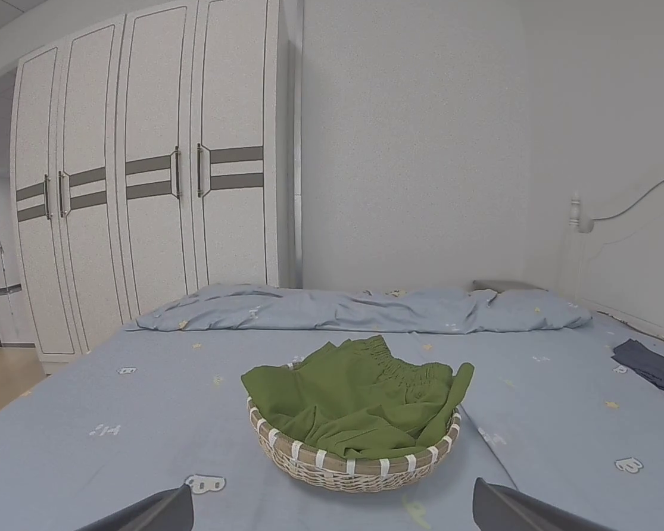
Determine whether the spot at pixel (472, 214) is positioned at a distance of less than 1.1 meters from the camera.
No
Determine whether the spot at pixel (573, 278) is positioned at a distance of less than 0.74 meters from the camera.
No
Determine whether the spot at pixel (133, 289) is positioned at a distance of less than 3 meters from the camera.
Yes
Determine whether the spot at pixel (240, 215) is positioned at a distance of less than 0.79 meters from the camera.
No
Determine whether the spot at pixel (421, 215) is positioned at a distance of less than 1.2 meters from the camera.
No
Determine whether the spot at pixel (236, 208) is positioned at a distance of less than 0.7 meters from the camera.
No
